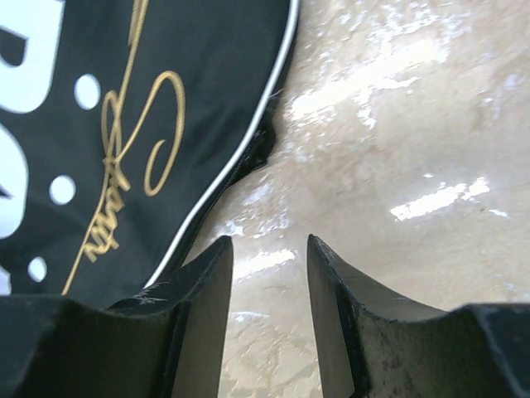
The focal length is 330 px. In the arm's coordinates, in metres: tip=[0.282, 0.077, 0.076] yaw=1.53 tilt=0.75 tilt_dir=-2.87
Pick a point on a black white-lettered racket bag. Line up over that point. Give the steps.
Black white-lettered racket bag: at (135, 101)
Where the gripper would land: (297, 216)
Error right in the image ≈ -0.087 m
Error up in the image ≈ 0.070 m
Image right, in the arm's axes = (cos(yaw), sin(yaw)) = (cos(1.53), sin(1.53)) = (0.041, 0.999)
Image up, in the arm's axes = (-sin(yaw), cos(yaw)) = (-0.999, 0.041)
Move = error right × image right + error up × image up = -0.087 × (0.041, 0.999) + 0.070 × (-0.999, 0.041) = (-0.073, -0.084) m
Target = tip + move = (0.282, 0.077) + (-0.073, -0.084) = (0.209, -0.007) m
Distance to move = √((-0.073)² + (-0.084)²) = 0.111 m
Lined up before moving (within 0.02 m)? 0.111 ≥ 0.02, so no
